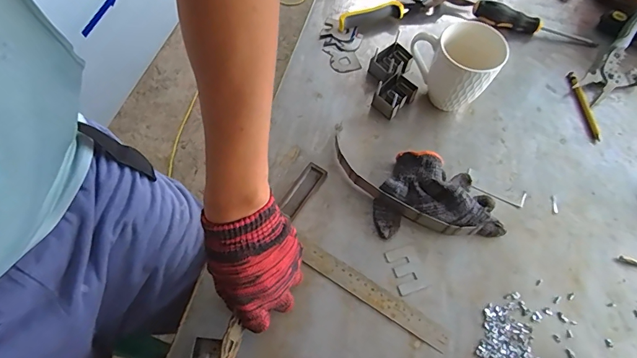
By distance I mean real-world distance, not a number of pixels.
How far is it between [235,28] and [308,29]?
1.196 feet

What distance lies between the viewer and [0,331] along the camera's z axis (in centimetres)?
37.8

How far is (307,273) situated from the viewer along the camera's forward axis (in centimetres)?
47.2

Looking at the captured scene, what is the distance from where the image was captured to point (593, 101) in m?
0.60

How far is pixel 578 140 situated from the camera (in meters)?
0.57

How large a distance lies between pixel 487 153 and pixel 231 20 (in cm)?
40.5

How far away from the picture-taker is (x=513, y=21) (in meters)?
0.64

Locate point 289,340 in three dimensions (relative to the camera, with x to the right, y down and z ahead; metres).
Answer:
(-0.033, 0.179, 0.443)

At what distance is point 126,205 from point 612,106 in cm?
68.8

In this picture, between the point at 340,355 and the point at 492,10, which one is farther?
the point at 492,10

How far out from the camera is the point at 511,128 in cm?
57.5

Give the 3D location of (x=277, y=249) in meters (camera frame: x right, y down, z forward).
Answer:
(-0.041, 0.070, 0.400)

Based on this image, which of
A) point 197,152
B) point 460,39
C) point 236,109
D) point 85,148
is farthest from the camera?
point 197,152

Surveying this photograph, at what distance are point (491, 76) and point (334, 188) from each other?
0.784 feet

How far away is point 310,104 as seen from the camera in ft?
1.88

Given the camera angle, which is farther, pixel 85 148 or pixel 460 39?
pixel 460 39

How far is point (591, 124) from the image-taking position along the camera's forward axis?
58.5 centimetres

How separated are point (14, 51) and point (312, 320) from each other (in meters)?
0.36

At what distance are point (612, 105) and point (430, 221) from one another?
1.193 ft

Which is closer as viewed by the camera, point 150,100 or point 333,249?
point 333,249

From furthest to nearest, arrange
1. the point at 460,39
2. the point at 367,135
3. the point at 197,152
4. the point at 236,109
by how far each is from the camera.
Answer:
the point at 197,152, the point at 367,135, the point at 460,39, the point at 236,109

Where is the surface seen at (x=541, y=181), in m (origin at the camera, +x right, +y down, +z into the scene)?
(0.301, 0.003, 0.538)

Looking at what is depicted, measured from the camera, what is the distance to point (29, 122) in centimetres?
28.9
